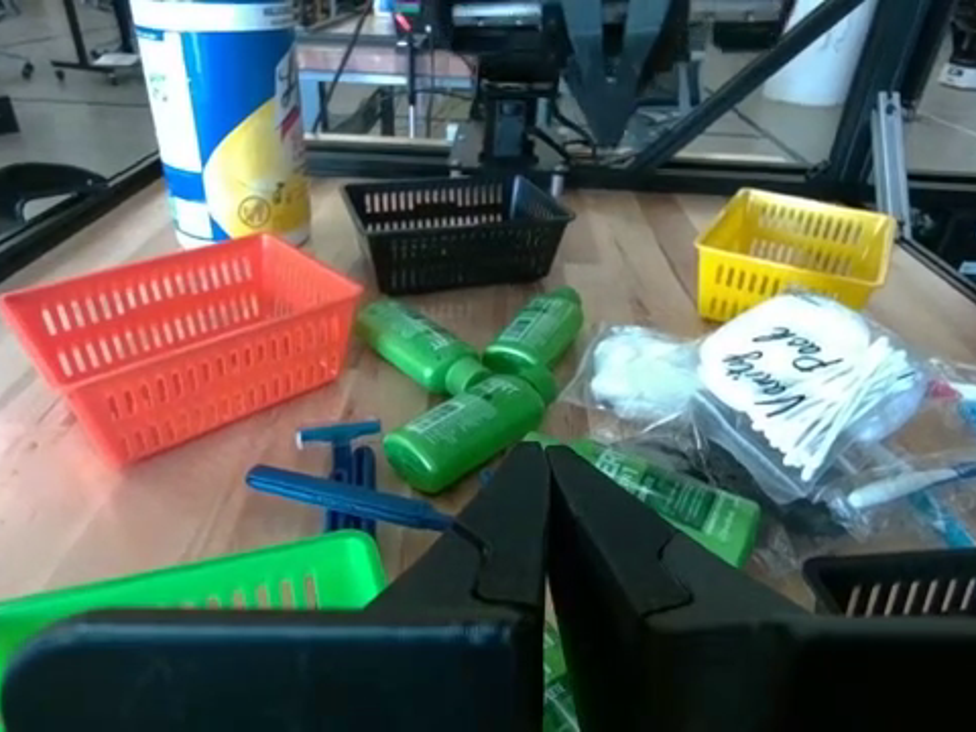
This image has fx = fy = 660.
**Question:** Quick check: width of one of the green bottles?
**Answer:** 3.5cm

